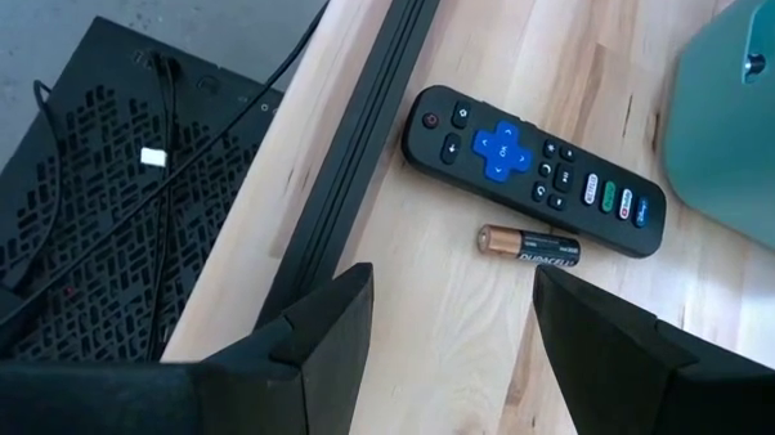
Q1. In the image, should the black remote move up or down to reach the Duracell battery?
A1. down

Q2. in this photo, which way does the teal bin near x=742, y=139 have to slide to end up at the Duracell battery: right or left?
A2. left

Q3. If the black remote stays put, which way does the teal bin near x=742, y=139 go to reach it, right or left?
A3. left

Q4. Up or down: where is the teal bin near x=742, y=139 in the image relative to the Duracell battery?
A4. up

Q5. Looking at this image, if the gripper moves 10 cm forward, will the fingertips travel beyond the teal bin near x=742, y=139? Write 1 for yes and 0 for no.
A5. 1

